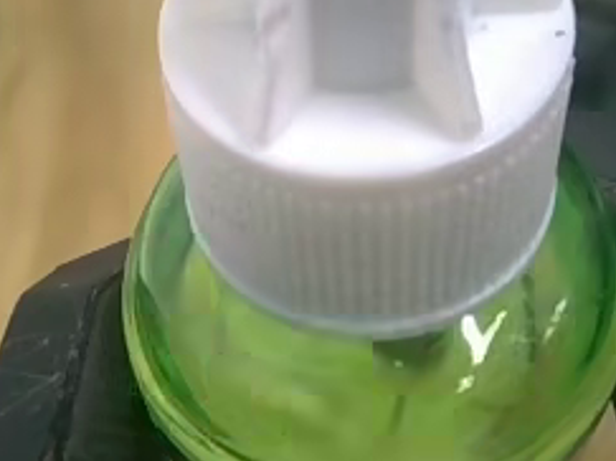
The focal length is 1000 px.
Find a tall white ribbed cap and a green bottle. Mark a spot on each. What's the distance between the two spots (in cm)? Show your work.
Tall white ribbed cap: at (368, 13), depth ≈ 6.1 cm
Green bottle: at (378, 292), depth ≈ 6.6 cm
Offset in the image plane ≈ 1.7 cm
Depth offset = 6.6 − 6.1 = 0.5 cm
Total distance = √(offset in the image plane² + depth offset²) = √(1.7² + 0.5²) = 1.8 cm
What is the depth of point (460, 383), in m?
0.072
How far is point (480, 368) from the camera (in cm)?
7.2
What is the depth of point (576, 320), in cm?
7.6
